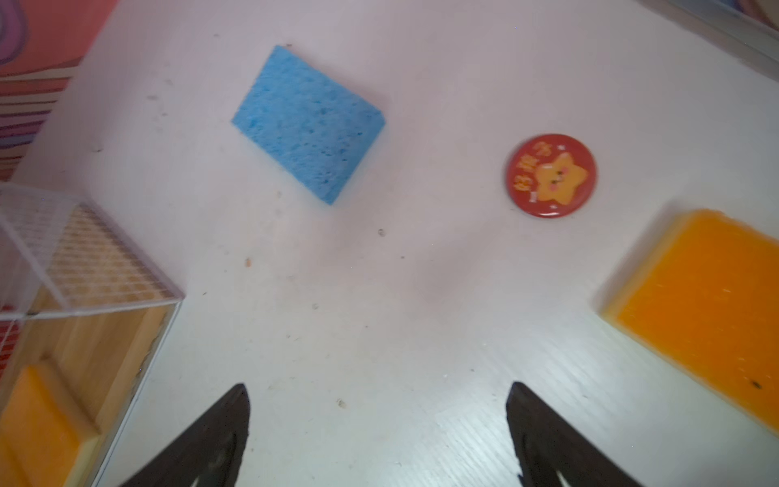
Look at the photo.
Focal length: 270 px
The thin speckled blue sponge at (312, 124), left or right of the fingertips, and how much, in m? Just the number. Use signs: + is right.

-0.046

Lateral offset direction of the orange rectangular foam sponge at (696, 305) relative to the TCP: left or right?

right

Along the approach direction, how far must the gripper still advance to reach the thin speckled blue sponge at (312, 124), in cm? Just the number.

17.3

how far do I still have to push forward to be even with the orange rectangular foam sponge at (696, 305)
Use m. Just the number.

0.046

